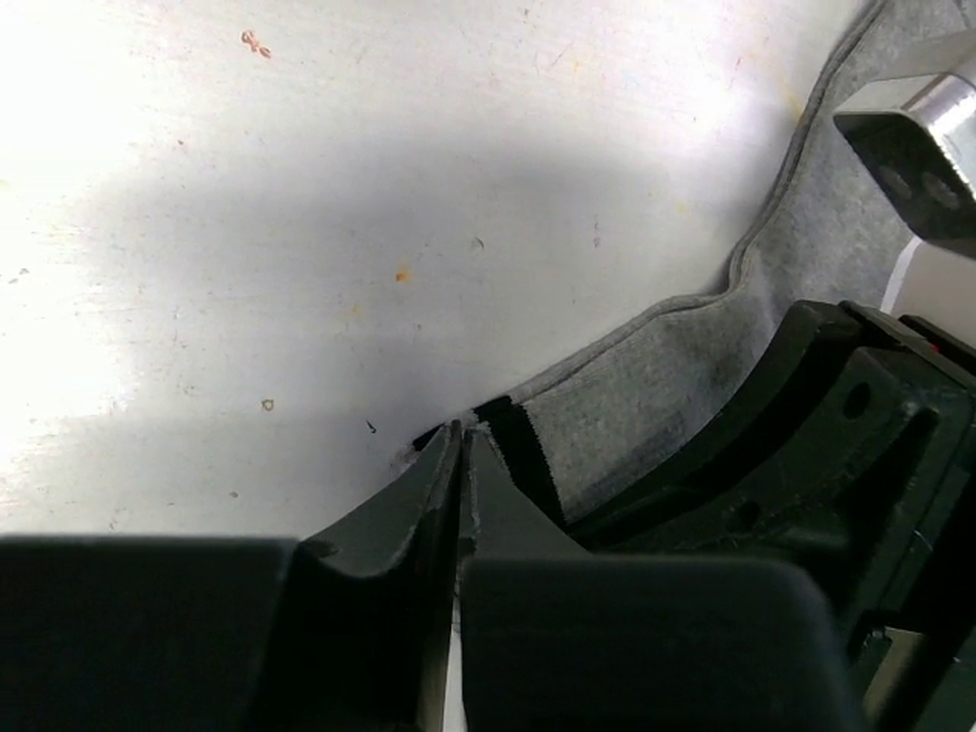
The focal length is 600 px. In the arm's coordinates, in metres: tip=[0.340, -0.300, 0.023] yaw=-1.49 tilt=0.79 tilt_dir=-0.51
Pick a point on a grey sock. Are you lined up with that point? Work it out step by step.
Grey sock: pixel (581, 430)
Spot straight below the gripper: (441, 426)
Offset right in the picture ≈ 0.042 m
Offset up in the picture ≈ -0.005 m
Picture right, in the arm's axes = (cos(yaw), sin(yaw)) = (cos(-1.49), sin(-1.49)) = (0.081, -0.997)
Picture up, in the arm's axes = (-sin(yaw), cos(yaw)) = (0.997, 0.081)
Move = offset right × picture right + offset up × picture up = 0.042 × (0.081, -0.997) + (-0.005) × (0.997, 0.081) = (-0.002, -0.042) m
New position = tip + move = (0.340, -0.300) + (-0.002, -0.042) = (0.338, -0.342) m
Length of the move = √((-0.002)² + (-0.042)²) = 0.042 m
Lined up (within 0.02 m)? 0.042 ≥ 0.02, so no
